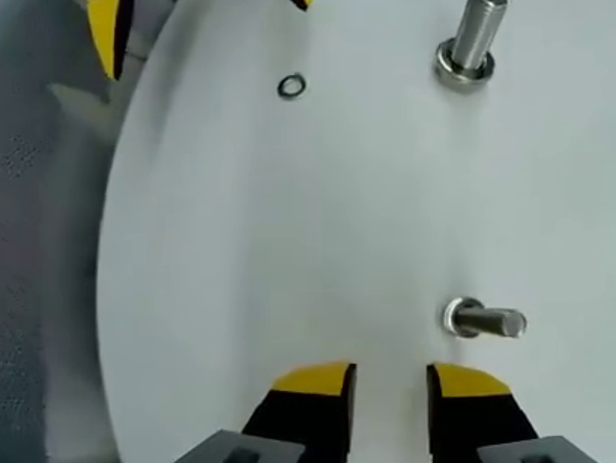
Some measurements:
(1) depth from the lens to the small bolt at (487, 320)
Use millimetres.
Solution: 94 mm
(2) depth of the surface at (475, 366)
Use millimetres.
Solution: 128 mm
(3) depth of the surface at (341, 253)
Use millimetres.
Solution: 152 mm
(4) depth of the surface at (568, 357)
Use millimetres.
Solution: 118 mm
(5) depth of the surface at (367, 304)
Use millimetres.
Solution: 145 mm
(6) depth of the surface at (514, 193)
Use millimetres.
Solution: 143 mm
